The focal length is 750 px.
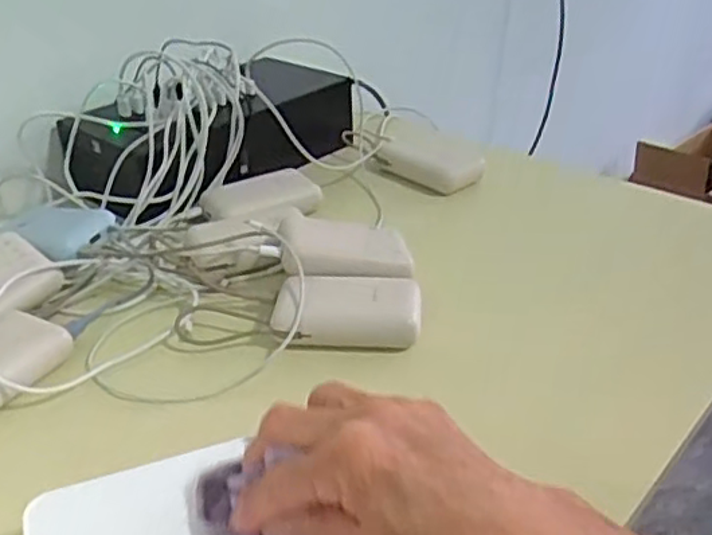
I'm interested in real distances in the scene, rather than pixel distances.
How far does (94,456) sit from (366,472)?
0.23 metres

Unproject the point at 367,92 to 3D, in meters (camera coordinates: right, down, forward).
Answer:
(0.014, -0.211, 0.899)

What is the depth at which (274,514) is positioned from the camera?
1.065 ft

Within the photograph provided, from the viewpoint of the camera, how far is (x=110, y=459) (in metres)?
0.45

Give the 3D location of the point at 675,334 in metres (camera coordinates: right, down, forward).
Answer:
(0.440, 0.092, 1.033)

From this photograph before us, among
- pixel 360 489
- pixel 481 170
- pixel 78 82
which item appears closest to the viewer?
pixel 360 489

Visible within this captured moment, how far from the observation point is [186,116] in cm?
66.3

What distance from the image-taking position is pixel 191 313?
54.8 cm

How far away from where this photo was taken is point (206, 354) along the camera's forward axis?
1.720 feet

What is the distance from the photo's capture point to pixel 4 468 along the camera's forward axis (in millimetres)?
431

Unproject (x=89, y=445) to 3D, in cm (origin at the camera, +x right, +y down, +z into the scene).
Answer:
(-16.2, 10.8, 45.3)

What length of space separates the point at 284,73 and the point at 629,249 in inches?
18.68

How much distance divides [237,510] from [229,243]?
0.902 feet

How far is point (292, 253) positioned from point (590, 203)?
438 millimetres

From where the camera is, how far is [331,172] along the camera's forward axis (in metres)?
0.76

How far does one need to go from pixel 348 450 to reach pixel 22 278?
1.170 ft

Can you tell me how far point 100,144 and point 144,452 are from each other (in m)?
0.33

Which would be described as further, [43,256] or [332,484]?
[43,256]

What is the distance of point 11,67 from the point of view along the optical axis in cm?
84.4

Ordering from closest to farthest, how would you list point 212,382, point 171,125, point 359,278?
point 212,382 → point 359,278 → point 171,125

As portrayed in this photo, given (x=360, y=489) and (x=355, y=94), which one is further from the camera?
(x=355, y=94)

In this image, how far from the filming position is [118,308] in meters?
0.58

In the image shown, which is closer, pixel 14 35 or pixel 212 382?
pixel 212 382
